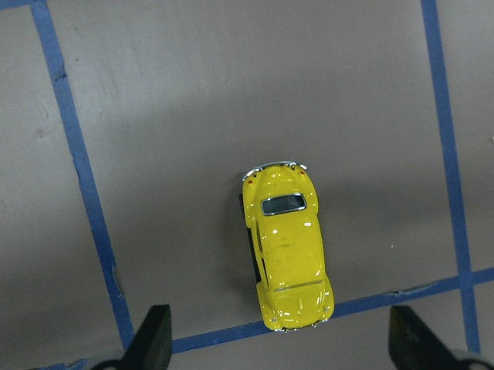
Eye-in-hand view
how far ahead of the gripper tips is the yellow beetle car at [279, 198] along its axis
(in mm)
56 millimeters

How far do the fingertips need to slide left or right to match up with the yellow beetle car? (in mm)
right 5 millimeters

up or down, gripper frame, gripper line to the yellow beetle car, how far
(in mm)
up 44 millimeters

